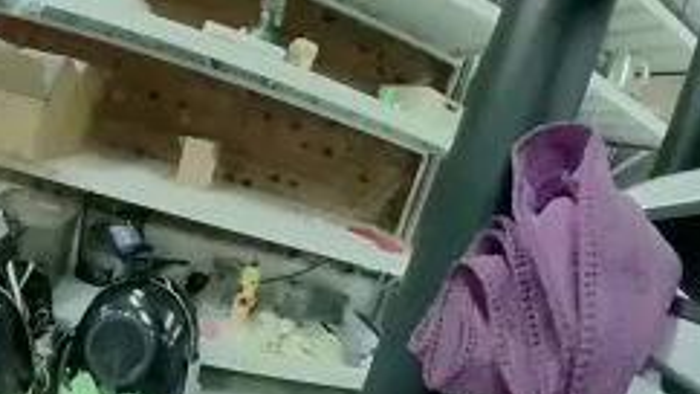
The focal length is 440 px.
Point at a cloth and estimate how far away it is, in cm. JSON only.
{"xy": [551, 296], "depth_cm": 11.5}
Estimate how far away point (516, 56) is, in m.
0.172
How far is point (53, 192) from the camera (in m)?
1.261
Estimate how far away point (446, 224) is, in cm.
18.7
